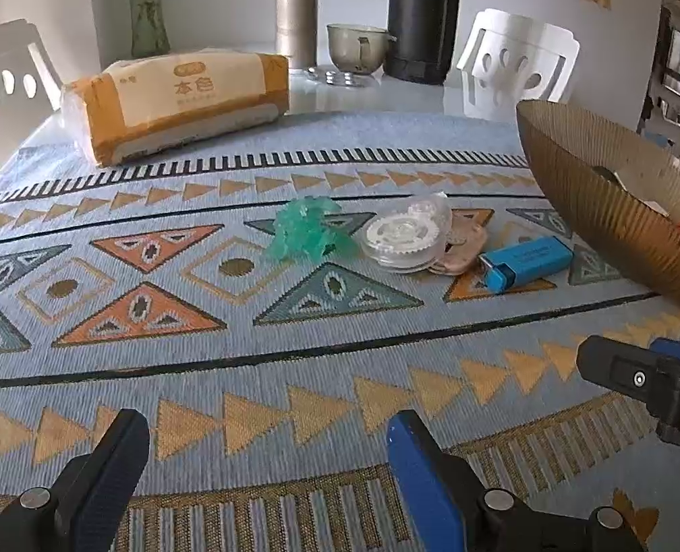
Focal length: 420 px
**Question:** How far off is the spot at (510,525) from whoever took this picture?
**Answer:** About 6.5 centimeters from the camera.

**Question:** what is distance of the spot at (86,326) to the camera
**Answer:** The depth is 17.0 centimeters.

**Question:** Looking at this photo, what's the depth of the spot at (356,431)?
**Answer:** 14.9 centimeters, roughly.

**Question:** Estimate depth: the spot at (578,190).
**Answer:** Roughly 22.3 centimeters from the viewpoint.

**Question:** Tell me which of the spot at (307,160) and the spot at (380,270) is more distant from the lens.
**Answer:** I'd go with the spot at (307,160).

